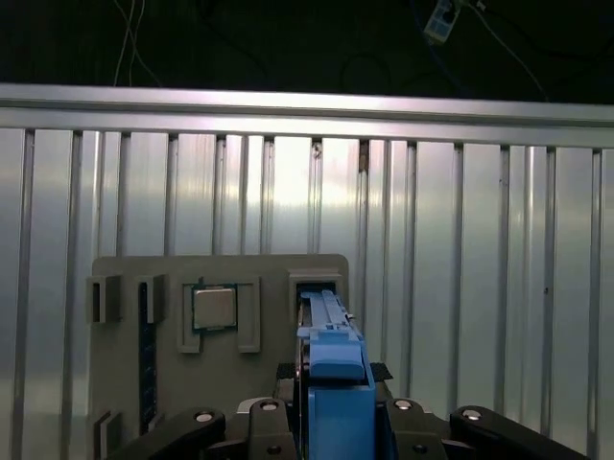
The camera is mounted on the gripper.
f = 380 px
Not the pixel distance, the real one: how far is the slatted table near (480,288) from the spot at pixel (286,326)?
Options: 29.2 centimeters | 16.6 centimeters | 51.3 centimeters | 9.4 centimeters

16.6 centimeters

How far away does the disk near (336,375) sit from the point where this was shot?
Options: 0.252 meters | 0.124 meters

0.124 meters

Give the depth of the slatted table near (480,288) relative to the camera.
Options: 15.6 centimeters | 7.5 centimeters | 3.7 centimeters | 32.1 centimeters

32.1 centimeters

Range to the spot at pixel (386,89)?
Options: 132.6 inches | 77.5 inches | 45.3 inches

45.3 inches

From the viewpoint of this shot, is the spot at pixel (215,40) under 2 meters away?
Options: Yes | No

Yes

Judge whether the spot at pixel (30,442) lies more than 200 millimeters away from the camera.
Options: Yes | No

Yes

